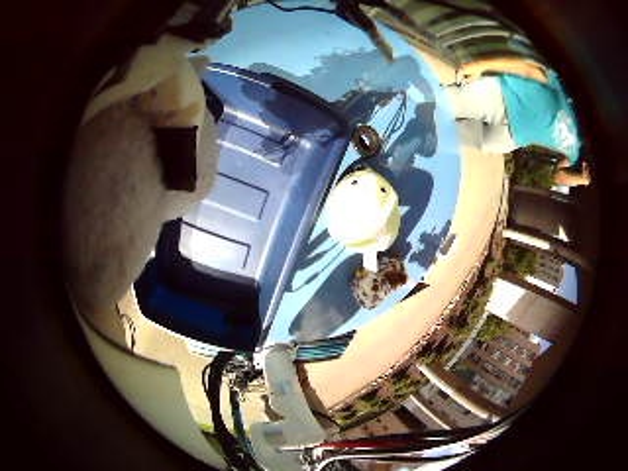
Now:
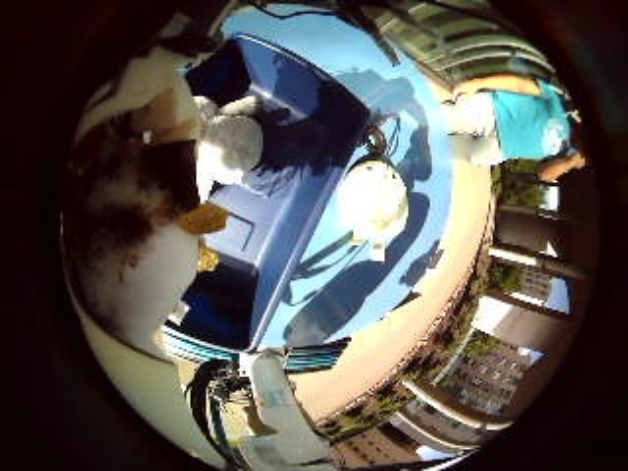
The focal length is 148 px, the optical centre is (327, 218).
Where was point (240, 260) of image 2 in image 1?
[241, 275]
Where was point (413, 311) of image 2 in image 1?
[425, 297]
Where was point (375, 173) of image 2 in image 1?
[361, 188]
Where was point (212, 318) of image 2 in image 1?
[224, 326]
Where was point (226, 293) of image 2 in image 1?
[234, 302]
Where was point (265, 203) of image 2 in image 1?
[257, 225]
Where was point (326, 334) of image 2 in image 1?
[329, 330]
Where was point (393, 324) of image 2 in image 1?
[405, 311]
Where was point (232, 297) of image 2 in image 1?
[239, 305]
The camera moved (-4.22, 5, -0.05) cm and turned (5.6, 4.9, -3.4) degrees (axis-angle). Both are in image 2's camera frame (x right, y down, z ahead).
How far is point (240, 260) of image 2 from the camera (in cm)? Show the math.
Match in image 1: (241, 275)
Lens distortion: too large to triangulate
Depth by eye ≈ 21.6 cm
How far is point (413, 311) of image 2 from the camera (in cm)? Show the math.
Match in image 1: (425, 297)
Lens distortion: too large to triangulate
Depth by eye ≈ 228.3 cm
